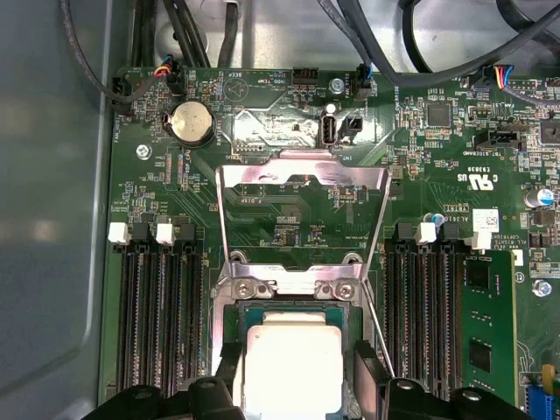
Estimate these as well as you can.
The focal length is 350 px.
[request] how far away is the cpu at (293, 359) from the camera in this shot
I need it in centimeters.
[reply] about 15.2 cm
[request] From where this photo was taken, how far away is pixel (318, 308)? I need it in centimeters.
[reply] about 15.9 cm
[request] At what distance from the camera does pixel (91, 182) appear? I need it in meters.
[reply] about 0.157 m
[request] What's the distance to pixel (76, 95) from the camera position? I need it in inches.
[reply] about 5.6 in
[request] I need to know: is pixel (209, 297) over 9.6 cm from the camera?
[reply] yep
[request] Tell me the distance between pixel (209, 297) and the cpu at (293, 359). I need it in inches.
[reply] about 1.9 in
